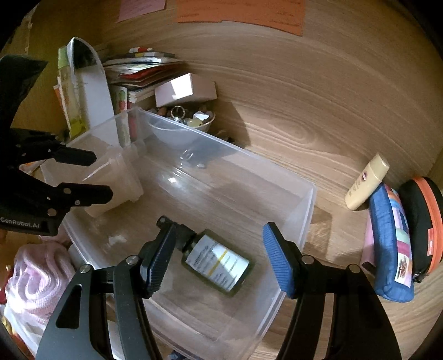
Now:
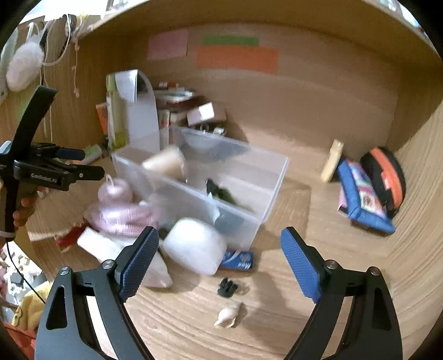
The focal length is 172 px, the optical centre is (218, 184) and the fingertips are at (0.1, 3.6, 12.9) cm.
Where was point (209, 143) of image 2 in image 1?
[183, 138]
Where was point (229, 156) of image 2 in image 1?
[214, 157]
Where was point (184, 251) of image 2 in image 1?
out of view
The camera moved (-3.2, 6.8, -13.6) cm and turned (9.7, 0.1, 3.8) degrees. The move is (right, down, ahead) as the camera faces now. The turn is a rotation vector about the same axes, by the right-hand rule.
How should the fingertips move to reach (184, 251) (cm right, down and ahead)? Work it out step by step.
Same point in image 1: out of view, so can't triangulate
Estimated depth ~ 15.3 cm
Right of the camera ~ -3.3 cm
Down from the camera ~ 6.4 cm
From the fingertips = (right, down, depth) - fingertips = (-3.3, 6.4, 15.3) - (0.1, 3.6, 12.9) = (-3.4, 2.8, 2.4) cm
Between the fingers? no
